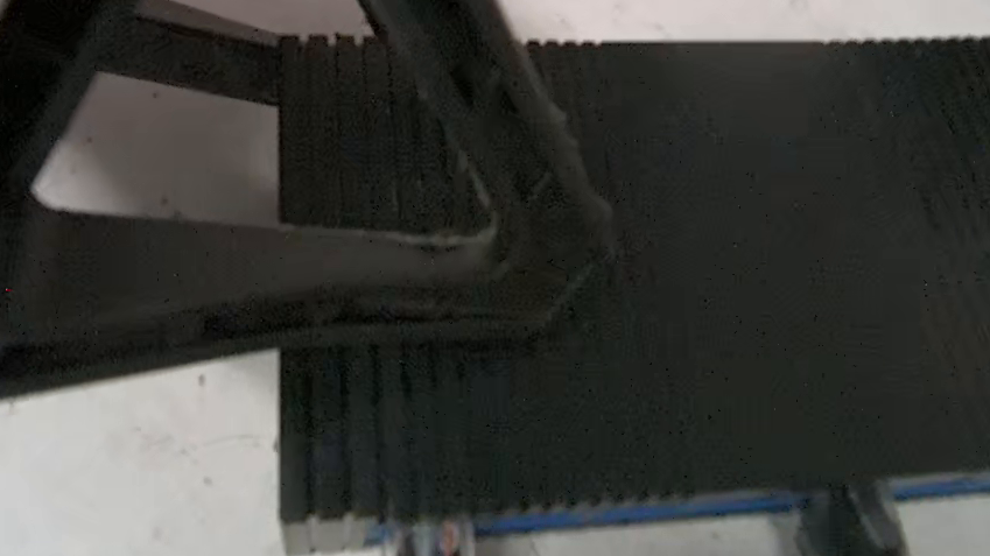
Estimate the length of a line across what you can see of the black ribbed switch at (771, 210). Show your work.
Physical span ≈ 6.9 cm
Opposite edges: (758, 43), (795, 489)
Apparent span = √((795 - 758)² + (489 - 43)²) = 448 px
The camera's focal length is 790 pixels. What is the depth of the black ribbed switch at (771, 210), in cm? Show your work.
Depth = focal length × physical span / apparent span = 790 × 6.9 / 448 = 12.2 cm
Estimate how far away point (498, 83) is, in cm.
7.4
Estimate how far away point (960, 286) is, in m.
0.115
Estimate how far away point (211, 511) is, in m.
0.113
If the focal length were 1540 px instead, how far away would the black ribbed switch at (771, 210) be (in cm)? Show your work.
Depth = focal length × physical span / apparent span = 1540 × 6.9 / 448 = 23.7 cm
